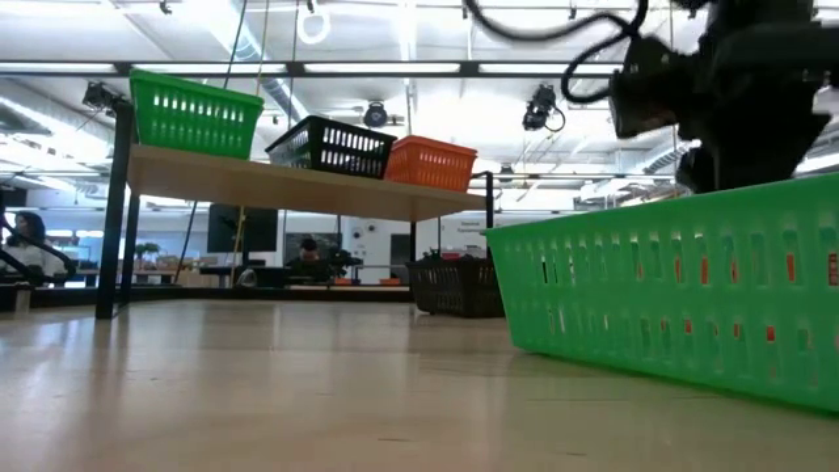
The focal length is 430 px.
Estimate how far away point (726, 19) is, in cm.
28.0
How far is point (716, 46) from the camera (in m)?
0.215
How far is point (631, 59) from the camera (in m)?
0.281
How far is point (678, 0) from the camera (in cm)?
28.1
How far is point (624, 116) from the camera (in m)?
0.296
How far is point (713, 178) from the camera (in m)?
0.309
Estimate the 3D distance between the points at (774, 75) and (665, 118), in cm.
10.7
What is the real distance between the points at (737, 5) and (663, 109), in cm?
7.3
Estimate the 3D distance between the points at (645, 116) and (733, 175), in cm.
8.0
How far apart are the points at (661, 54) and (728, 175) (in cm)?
8.8
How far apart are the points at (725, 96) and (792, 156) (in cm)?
5.9
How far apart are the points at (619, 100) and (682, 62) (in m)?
0.041
